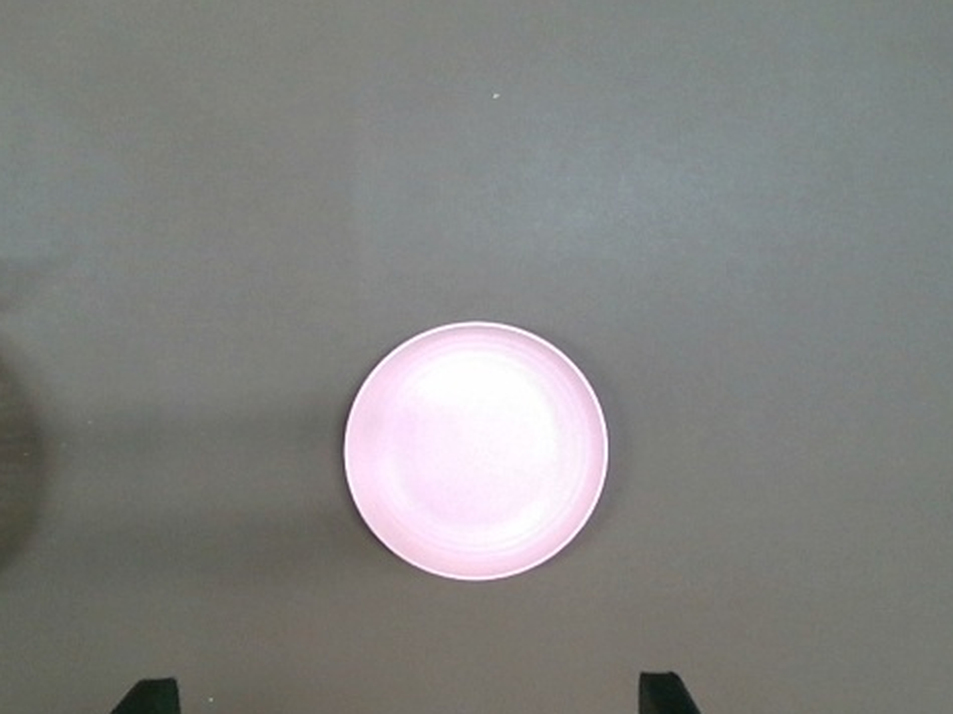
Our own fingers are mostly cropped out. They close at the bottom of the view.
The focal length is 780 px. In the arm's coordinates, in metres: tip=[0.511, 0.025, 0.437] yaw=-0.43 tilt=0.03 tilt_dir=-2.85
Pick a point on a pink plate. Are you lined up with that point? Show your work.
Pink plate: at (478, 444)
Spot straight below the gripper: (454, 410)
Gap right in the picture ≈ 0.018 m
Gap up in the picture ≈ -0.027 m
Picture right, in the arm's axes = (cos(yaw), sin(yaw)) = (cos(-0.43), sin(-0.43)) = (0.909, -0.417)
Picture up, in the arm's axes = (-sin(yaw), cos(yaw)) = (0.417, 0.909)
Move = gap right · picture right + gap up · picture up = 0.018 · (0.909, -0.417) + (-0.027) · (0.417, 0.909) = (0.005, -0.032) m
New position = tip + move = (0.511, 0.025) + (0.005, -0.032) = (0.516, -0.007) m
Distance to move = √(0.005² + (-0.032)²) = 0.032 m
Lined up (within 0.02 m)? 0.032 ≥ 0.02, so no
